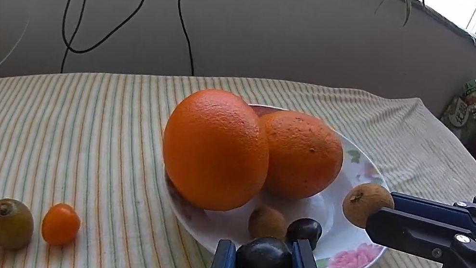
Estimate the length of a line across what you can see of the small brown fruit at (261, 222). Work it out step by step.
True span ≈ 2.5 cm
Edges: (248, 221), (287, 224)
Apparent span = √((287 - 248)² + (224 - 221)²) = 39 px
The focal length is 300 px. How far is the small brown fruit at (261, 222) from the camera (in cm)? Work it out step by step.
Distance = focal length × true span / apparent span = 300 × 2.5 / 39 = 19.2 cm
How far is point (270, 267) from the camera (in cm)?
11.1
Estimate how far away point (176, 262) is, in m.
0.176
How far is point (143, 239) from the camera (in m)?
0.181
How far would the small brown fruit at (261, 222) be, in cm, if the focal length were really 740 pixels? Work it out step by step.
Distance = focal length × true span / apparent span = 740 × 2.5 / 39 = 47.4 cm
